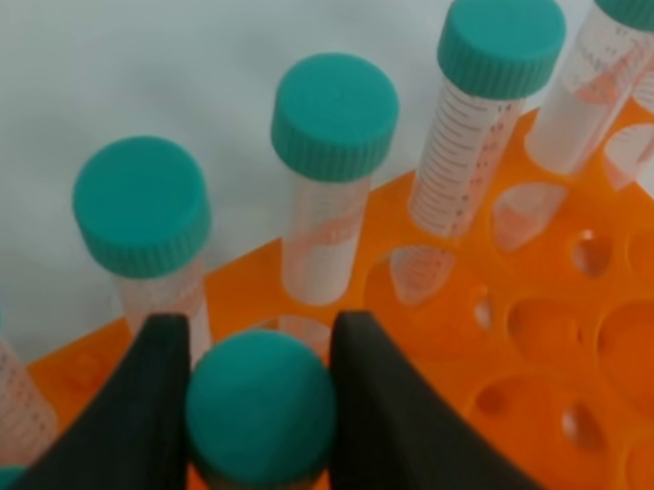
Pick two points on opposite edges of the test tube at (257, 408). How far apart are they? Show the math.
Real size ≈ 1.9 cm
Opposite edges: (185, 408), (334, 408)
Apparent size = 334 − 185 = 149 px
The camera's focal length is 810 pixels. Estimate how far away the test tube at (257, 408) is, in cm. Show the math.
Depth = focal length × real size / apparent size = 810 × 1.9 / 149 = 10.3 cm
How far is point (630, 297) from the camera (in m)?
0.184
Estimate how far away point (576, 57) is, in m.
0.172
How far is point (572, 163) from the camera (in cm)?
19.4
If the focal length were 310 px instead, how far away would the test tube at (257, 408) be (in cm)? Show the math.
Depth = focal length × real size / apparent size = 310 × 1.9 / 149 = 4.0 cm
